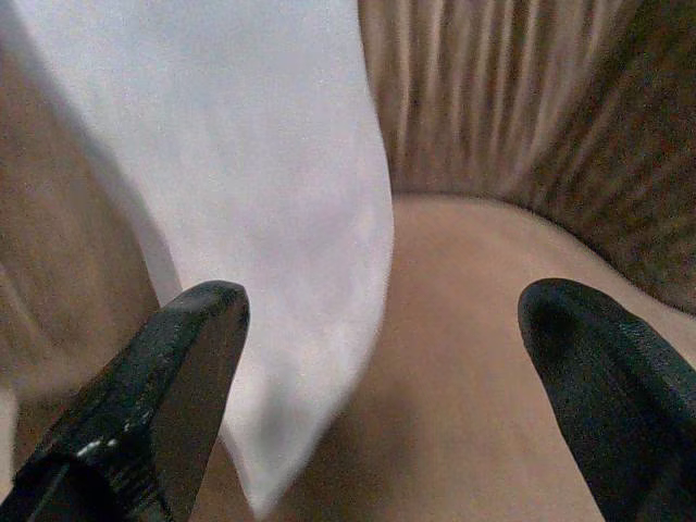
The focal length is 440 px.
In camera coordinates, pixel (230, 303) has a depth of 0.090 m.
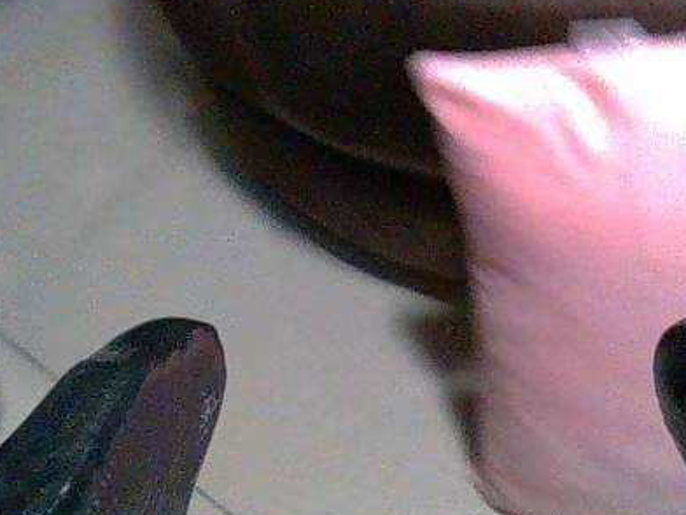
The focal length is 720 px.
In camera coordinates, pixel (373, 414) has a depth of 0.621 m.
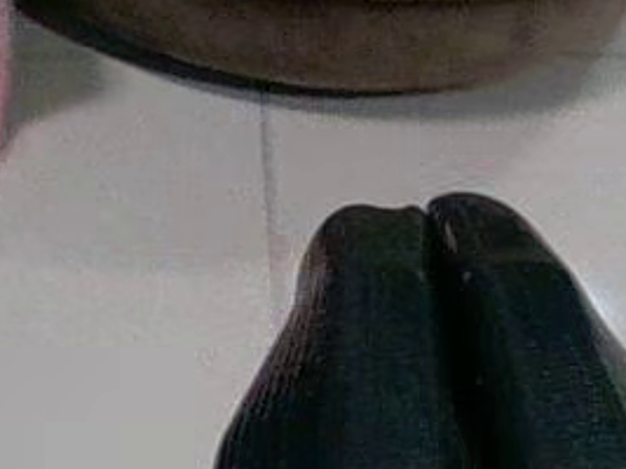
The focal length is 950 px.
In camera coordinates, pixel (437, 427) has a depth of 0.064 m.
